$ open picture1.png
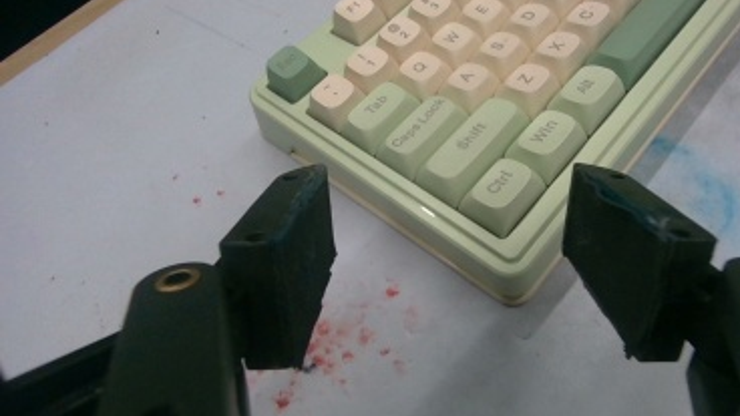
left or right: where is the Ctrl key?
right
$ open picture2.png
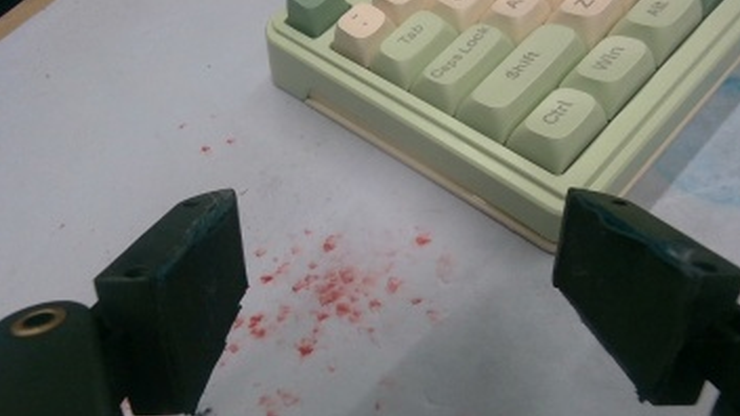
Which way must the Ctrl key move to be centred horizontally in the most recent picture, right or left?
left
